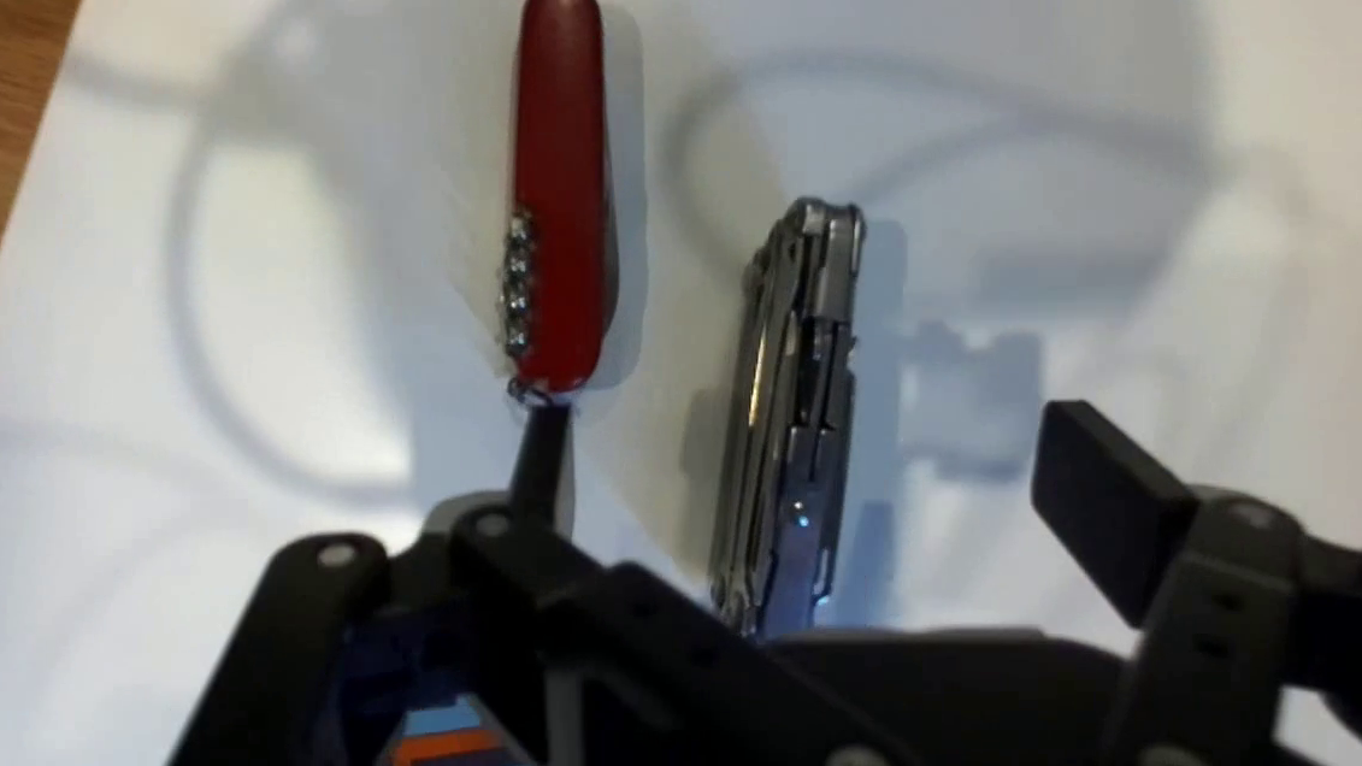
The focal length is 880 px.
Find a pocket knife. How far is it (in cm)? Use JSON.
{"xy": [565, 178], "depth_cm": 19.3}
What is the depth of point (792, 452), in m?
0.19
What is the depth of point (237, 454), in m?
0.20
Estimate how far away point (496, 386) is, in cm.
20.7
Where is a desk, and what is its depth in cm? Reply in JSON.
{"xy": [272, 299], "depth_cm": 19.9}
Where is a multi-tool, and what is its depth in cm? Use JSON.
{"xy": [795, 408], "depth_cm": 19.4}
